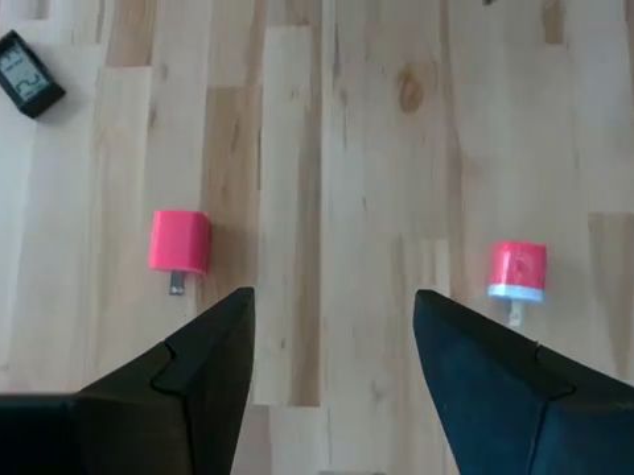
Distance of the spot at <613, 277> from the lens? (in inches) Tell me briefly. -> Depth: 11.5 in.
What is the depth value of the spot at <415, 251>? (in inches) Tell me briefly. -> Estimated at 11.7 in.
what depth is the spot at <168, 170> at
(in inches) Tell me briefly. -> Depth: 12.3 in.
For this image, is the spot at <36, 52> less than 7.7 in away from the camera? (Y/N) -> N
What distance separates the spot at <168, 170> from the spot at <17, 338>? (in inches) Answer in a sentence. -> They're about 6.4 in apart.
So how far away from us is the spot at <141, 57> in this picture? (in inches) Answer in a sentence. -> It's about 12.9 in away.
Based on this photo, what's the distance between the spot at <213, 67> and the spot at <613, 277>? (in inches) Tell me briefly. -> Roughly 12.6 in.
